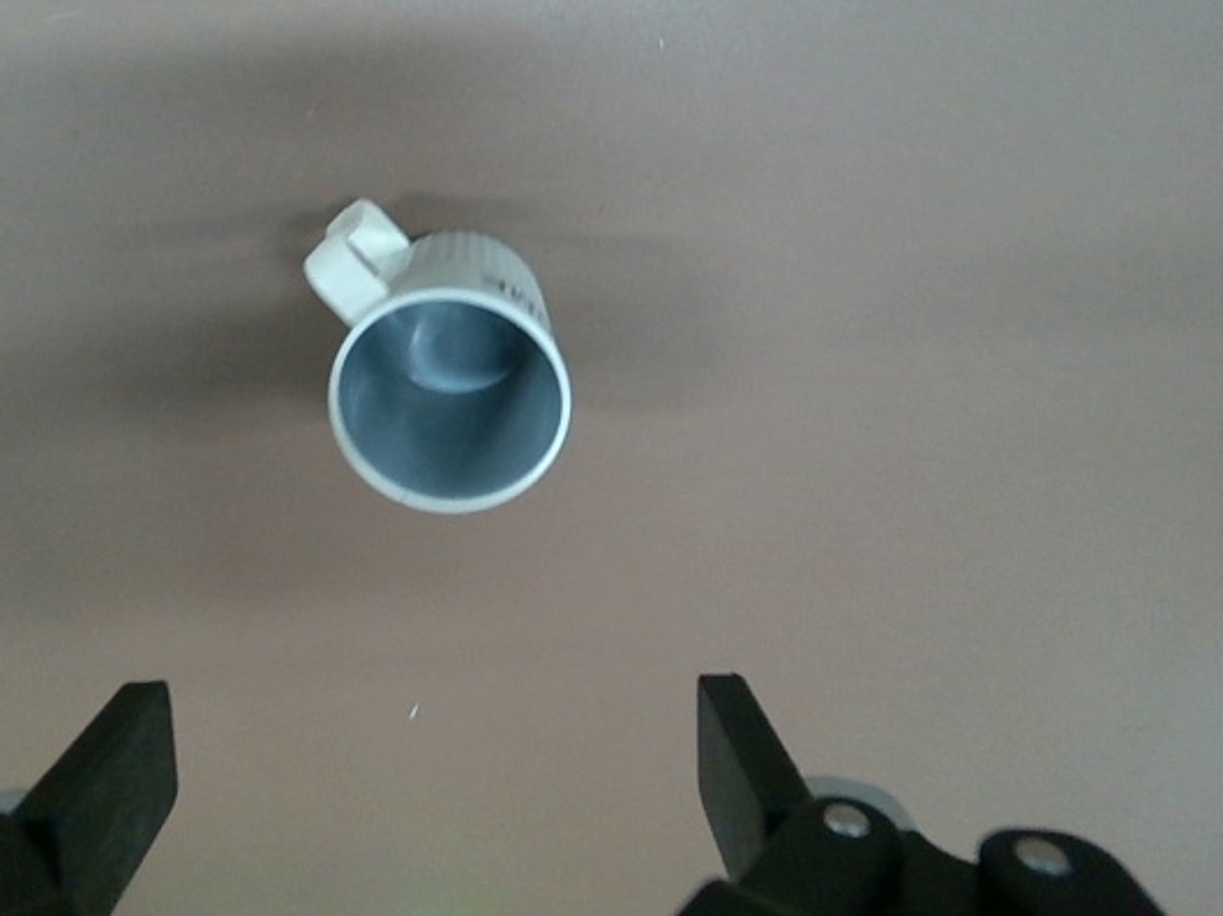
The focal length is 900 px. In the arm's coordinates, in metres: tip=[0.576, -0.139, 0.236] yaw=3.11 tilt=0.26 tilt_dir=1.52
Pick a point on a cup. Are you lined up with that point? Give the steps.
Cup: at (444, 386)
Going straight down, the gripper lands at: (468, 294)
Gap right in the image ≈ -0.012 m
Gap up in the image ≈ -0.042 m
Image right, in the arm's axes = (cos(yaw), sin(yaw)) = (cos(3.11), sin(3.11)) = (-1.000, 0.032)
Image up, in the arm's axes = (-sin(yaw), cos(yaw)) = (-0.032, -1.000)
Move = gap right × image right + gap up × image up = -0.012 × (-1.000, 0.032) + (-0.042) × (-0.032, -1.000) = (0.013, 0.042) m
Goal = tip + move = (0.576, -0.139) + (0.013, 0.042) = (0.589, -0.097) m
Length of the move = √(0.013² + 0.042²) = 0.044 m
Lined up (within 0.02 m)? 0.044 ≥ 0.02, so no
